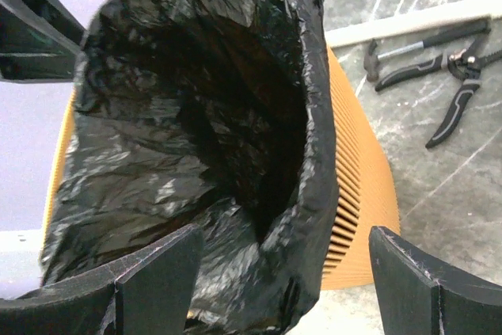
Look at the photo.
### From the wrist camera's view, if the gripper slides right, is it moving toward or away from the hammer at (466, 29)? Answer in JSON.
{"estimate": "toward"}

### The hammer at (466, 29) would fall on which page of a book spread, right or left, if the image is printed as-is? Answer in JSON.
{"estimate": "right"}

